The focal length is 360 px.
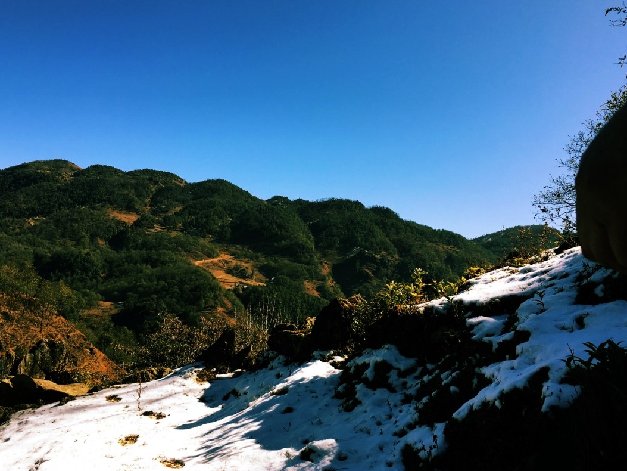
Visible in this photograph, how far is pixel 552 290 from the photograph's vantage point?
6.26m

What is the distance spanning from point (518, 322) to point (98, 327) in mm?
74562

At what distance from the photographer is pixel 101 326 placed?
216ft

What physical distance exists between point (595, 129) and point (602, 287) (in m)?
7.95

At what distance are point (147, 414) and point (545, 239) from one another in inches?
490

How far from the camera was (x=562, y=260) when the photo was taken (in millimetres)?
7567

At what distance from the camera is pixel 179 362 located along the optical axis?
77.3 ft

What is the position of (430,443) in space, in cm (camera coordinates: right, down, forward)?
(144, 255, 447)

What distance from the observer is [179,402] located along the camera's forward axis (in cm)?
1146

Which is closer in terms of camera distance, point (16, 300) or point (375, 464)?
point (375, 464)

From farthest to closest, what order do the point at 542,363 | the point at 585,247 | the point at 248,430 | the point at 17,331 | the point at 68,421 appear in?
the point at 17,331 → the point at 68,421 → the point at 248,430 → the point at 542,363 → the point at 585,247

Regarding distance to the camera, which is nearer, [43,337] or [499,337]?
[499,337]

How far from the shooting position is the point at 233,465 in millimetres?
5827

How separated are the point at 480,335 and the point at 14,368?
64.9 feet

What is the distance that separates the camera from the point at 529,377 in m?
4.02

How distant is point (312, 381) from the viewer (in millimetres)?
8922

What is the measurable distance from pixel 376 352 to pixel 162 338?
77.4 ft

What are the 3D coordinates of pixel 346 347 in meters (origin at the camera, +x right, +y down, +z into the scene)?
(0.95, 3.20, 10.39)

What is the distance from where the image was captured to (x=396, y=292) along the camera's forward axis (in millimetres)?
9584

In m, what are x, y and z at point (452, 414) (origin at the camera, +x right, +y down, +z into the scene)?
(1.77, 2.28, 4.64)

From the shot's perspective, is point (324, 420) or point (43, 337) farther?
point (43, 337)

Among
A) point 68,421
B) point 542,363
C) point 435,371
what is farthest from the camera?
point 68,421

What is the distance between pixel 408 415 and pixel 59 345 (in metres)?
20.1
